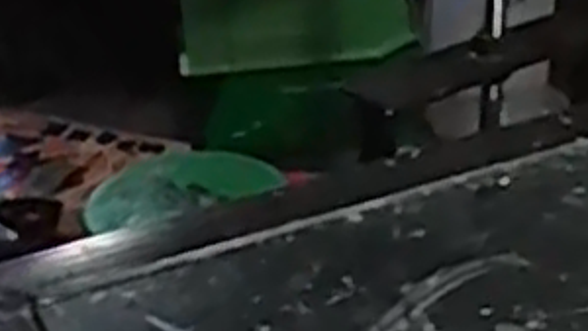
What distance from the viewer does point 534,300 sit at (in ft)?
1.411

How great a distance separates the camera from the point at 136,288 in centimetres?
44.7

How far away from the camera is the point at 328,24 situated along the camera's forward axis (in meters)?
0.842

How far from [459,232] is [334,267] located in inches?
2.15

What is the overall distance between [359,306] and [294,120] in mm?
453

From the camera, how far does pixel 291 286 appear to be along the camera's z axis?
1.458 feet

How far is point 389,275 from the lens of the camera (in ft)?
1.459

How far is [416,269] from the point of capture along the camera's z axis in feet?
1.472

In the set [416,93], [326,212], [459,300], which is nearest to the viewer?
[459,300]

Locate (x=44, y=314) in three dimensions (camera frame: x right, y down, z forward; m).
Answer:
(-0.091, 0.054, 0.442)

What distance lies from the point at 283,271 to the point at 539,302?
0.095m

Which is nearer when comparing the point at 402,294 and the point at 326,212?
the point at 402,294

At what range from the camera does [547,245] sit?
460 mm

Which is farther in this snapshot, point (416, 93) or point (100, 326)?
point (416, 93)

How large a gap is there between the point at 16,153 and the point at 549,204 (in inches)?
20.48

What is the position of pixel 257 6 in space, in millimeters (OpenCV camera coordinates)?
(-25, -109, 827)

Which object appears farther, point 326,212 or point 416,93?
point 416,93

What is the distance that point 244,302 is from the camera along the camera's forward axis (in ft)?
1.430

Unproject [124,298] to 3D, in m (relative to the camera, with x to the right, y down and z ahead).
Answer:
(-0.062, 0.049, 0.443)

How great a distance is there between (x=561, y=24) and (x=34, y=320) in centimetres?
31.0

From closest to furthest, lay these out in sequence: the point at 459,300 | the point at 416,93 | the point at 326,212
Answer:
1. the point at 459,300
2. the point at 326,212
3. the point at 416,93

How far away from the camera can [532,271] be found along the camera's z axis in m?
0.447

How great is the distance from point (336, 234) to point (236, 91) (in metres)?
0.396
